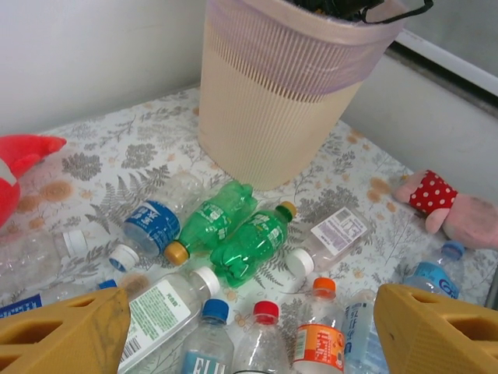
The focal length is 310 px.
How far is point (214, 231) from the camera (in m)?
0.41
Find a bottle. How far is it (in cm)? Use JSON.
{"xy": [220, 214], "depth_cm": 42.0}
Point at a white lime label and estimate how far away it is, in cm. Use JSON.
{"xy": [158, 311], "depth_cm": 34.0}
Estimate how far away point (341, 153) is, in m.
0.68
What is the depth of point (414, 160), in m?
0.82
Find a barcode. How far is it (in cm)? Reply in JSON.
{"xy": [132, 347], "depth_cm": 31.0}
